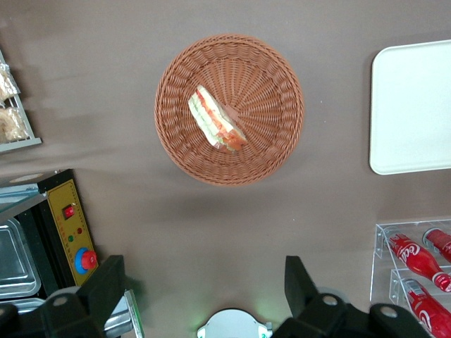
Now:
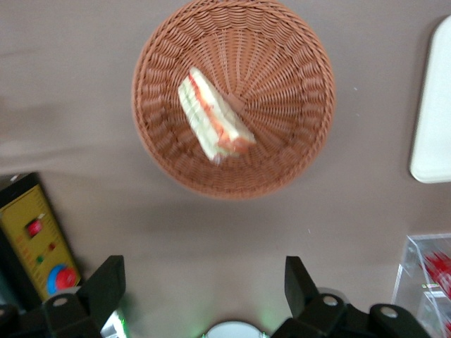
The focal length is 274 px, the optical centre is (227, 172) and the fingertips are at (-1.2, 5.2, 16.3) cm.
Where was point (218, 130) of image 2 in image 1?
[218, 125]
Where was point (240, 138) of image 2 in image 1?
[234, 131]
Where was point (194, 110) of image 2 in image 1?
[200, 114]
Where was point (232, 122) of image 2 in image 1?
[228, 122]
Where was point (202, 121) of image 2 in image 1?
[206, 120]
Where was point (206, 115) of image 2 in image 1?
[209, 116]
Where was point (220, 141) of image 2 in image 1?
[220, 133]
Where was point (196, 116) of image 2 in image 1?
[201, 118]
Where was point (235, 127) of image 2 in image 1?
[231, 125]
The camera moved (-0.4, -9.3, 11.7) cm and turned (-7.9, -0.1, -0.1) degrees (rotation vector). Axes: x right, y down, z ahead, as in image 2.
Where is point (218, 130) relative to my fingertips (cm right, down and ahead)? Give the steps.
Same point in image 1: (218, 125)
Lens distortion: small
Corrected for the turn = (218, 125) rotated by (7.9, 0.1, 0.1) degrees = (218, 85)
Parallax in y = 85 − 130 = -45 px
Pixels from centre = 85 − 172 = -87 px
Depth = (focal length × move down − pixels from centre × move ahead) / parallax = (274 × (-9.3) − (-87) × 11.7) / (-45) = (-2548.2 − (-1017.9)) / (-45) = -1530.3 / (-45) = 34.0 cm
Right of the camera = (x − centre x) × depth / focal length = (218 − 227) × 34.0 / 274 = -1.1 cm
Down from the camera = (y − centre y) × depth / focal length = (130 − 172) × 34.0 / 274 = -5.2 cm
Offset = (right, down, depth) − fingertips = (-1.1, -5.2, 34.0) − (-1.2, 5.2, 16.3) = (0.1, -10.4, 17.7) cm
Would closing now pinch that exact spot? no
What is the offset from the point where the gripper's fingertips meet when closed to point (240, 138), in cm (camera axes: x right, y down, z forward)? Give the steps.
Same point in image 1: (234, 131)
Lens distortion: small
Corrected for the turn = (234, 131) rotated by (7.9, 0.1, 0.1) degrees = (235, 91)
Parallax in y = 91 − 138 = -47 px
Pixels from centre = 91 − 172 = -81 px
Depth = (focal length × move down − pixels from centre × move ahead) / parallax = (274 × (-9.3) − (-81) × 11.7) / (-47) = (-2548.2 − (-947.7)) / (-47) = -1600.5 / (-47) = 34.1 cm
Right of the camera = (x − centre x) × depth / focal length = (240 − 227) × 34.1 / 274 = 1.6 cm
Down from the camera = (y − centre y) × depth / focal length = (138 − 172) × 34.1 / 274 = -4.2 cm
Offset = (right, down, depth) − fingertips = (1.6, -4.2, 34.1) − (-1.2, 5.2, 16.3) = (2.8, -9.4, 17.8) cm
Would closing now pinch that exact spot? no
